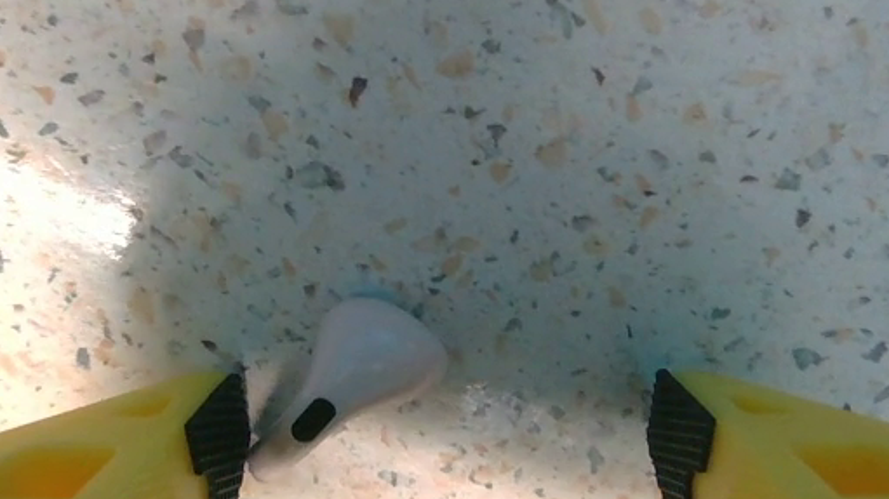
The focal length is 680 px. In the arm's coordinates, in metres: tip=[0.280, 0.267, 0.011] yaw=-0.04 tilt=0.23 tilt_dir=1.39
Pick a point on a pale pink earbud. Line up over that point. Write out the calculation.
Pale pink earbud: at (345, 369)
Where the gripper would land: (447, 401)
Error right in the image ≈ -0.012 m
Error up in the image ≈ 0.012 m
Image right, in the arm's axes = (cos(yaw), sin(yaw)) = (cos(-0.04), sin(-0.04)) = (0.999, -0.040)
Image up, in the arm's axes = (-sin(yaw), cos(yaw)) = (0.040, 0.999)
Move = error right * image right + error up * image up = -0.012 * (0.999, -0.040) + 0.012 * (0.040, 0.999) = (-0.012, 0.012) m
Goal = tip + move = (0.280, 0.267) + (-0.012, 0.012) = (0.268, 0.279) m
Distance to move = sqrt((-0.012)^2 + 0.012^2) = 0.017 m
Lined up to begin with (within 0.02 m)? 0.017 < 0.02, so yes
